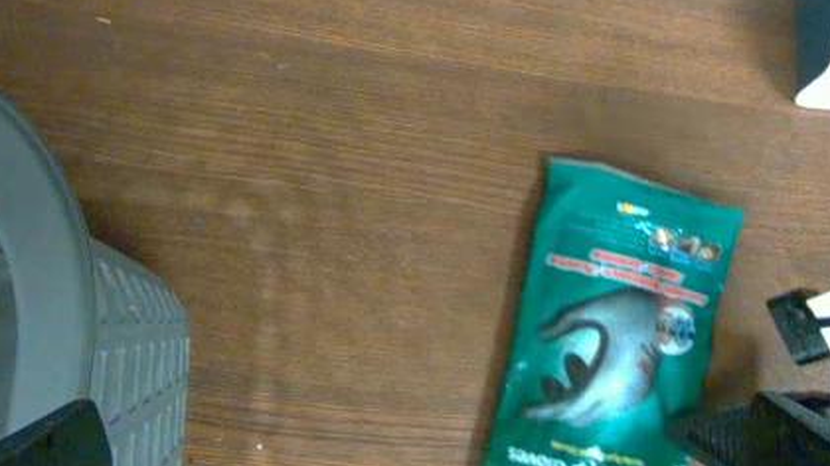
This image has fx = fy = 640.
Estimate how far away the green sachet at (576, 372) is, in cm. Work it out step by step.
Physical span ≈ 12.8 cm
Endpoints: (511, 357), (698, 400)
Span in the image = √((698 − 511)² + (400 − 357)²) = 192 px
Distance from the camera = focal length × physical span ÷ span in the image = 640 × 12.8 ÷ 192 = 42.7 cm
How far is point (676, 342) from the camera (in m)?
0.43
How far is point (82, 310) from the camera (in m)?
0.15
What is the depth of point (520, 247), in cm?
44.8
